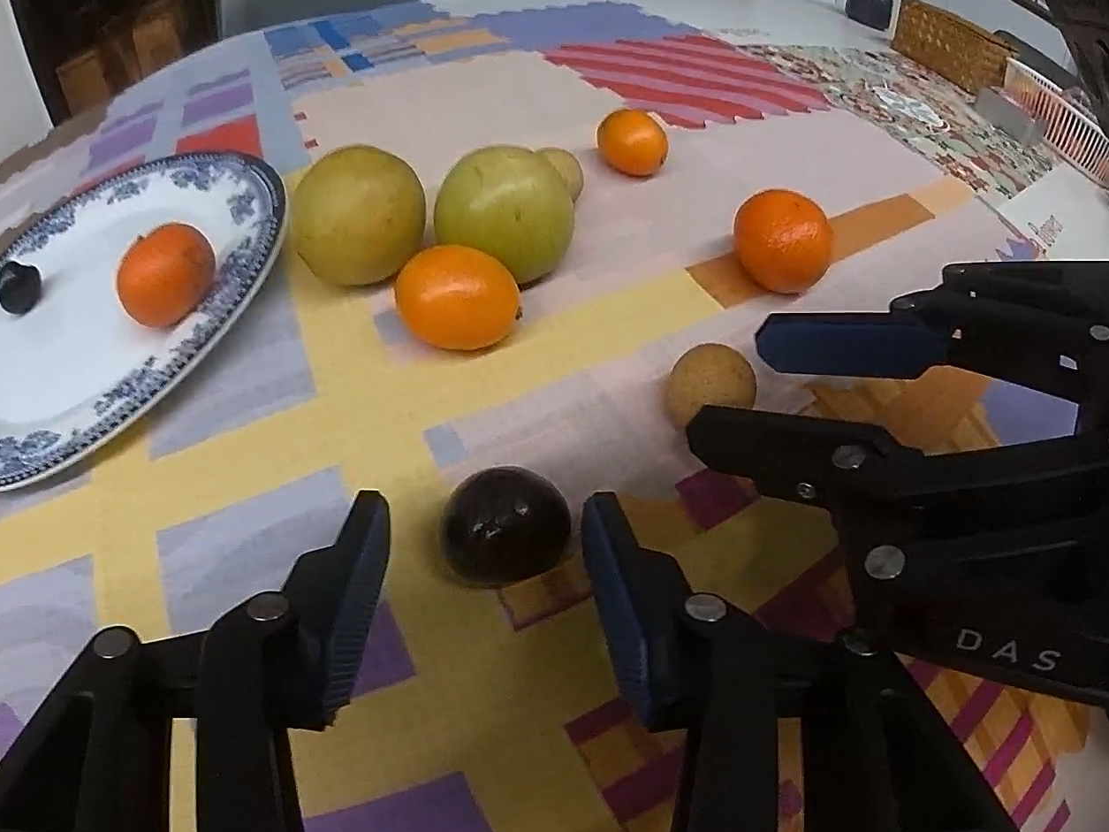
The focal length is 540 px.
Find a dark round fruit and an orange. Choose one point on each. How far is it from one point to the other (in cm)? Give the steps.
Dark round fruit: at (503, 522), depth ≈ 11.1 cm
Orange: at (454, 295), depth ≈ 15.5 cm
Offset across the image ≈ 5.5 cm
Depth offset = 15.5 − 11.1 = 4.4 cm
Distance = √(offset across the image² + depth offset²) = √(5.5² + 4.4²) = 7.0 cm
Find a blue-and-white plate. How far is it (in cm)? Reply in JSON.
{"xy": [27, 394], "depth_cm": 16.7}
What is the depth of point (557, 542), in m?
0.12
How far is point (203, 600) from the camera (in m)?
0.12
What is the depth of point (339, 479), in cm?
14.4
